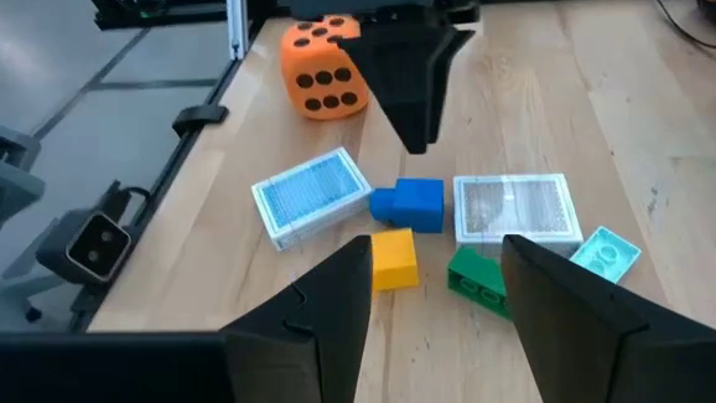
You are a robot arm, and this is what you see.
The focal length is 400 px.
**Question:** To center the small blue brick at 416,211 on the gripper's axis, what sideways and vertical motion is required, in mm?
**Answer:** Right 4 mm, then down 73 mm.

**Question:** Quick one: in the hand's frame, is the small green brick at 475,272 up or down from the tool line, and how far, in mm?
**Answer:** Down 93 mm.

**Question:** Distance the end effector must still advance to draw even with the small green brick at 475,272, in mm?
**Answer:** 131 mm.

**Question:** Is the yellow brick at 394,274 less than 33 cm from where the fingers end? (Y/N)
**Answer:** Y.

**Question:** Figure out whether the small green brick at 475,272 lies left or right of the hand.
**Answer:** Right.

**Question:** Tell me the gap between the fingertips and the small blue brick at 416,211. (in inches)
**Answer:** 7.7 in.

